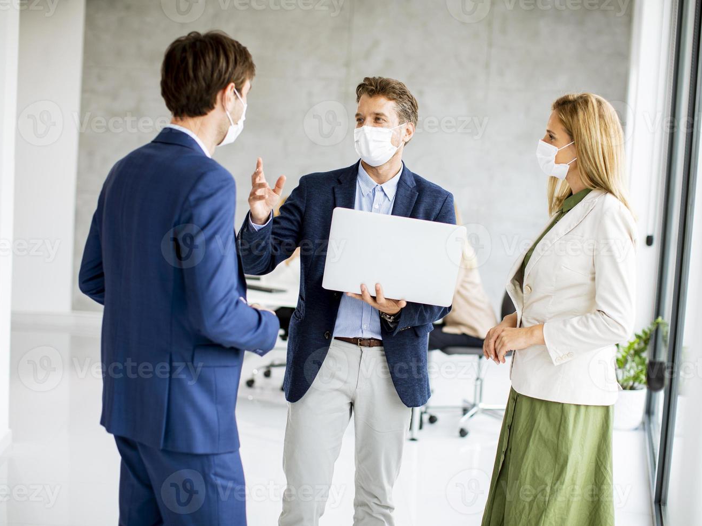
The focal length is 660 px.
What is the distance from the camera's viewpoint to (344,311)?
6.96ft

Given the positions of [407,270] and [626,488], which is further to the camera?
[626,488]

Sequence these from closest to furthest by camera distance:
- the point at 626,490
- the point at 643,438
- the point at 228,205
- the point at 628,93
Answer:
1. the point at 228,205
2. the point at 626,490
3. the point at 643,438
4. the point at 628,93

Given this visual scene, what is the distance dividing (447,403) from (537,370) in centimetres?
301

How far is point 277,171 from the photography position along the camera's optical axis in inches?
262

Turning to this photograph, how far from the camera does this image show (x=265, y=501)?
3.16m

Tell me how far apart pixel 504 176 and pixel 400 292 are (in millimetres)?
4941

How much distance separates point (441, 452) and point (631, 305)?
2281 millimetres

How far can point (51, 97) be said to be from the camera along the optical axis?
6.50 metres

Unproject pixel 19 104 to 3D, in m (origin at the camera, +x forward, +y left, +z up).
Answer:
(6.51, 3.21, 1.54)

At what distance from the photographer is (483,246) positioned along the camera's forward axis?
664 cm

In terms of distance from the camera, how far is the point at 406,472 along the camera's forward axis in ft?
11.6

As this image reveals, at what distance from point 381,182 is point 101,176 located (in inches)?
205

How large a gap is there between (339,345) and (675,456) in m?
1.71

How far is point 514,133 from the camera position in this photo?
6530mm

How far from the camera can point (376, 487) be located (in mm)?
2184

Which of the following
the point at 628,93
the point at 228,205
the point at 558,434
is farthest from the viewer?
the point at 628,93

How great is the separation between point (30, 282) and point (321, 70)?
355 cm

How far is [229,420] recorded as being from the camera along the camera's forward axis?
5.18 ft

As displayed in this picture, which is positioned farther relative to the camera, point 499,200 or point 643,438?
point 499,200

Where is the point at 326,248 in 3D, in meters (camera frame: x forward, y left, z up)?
(2.10, 0.08, 0.04)

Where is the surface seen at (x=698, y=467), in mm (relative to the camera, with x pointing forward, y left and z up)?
(2339, -1235, -726)

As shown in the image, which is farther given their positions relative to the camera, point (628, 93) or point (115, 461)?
point (628, 93)
